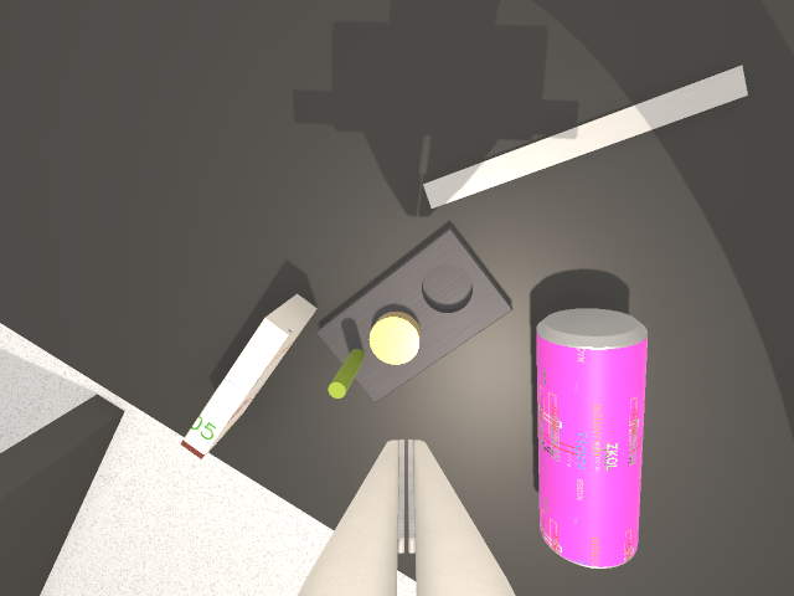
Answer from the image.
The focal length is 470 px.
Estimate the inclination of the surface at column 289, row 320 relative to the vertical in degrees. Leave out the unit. 0
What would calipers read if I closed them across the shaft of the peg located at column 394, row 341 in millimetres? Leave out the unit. 29
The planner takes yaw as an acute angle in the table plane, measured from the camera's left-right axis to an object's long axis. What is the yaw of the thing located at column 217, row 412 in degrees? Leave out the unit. 54
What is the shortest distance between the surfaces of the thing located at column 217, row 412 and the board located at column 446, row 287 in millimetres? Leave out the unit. 8
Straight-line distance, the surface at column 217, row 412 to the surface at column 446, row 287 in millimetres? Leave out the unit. 148
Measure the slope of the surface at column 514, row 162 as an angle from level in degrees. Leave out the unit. 0
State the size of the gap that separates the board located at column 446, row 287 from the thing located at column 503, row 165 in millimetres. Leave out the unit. 13
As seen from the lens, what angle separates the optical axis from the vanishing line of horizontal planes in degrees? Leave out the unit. 72
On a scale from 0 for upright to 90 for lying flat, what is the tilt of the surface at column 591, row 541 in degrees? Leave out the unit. 81
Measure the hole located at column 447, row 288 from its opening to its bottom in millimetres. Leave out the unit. 7
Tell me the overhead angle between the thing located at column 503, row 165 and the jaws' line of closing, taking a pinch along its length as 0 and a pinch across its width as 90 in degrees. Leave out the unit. 20
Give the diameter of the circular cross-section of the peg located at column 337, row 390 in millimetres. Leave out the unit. 9
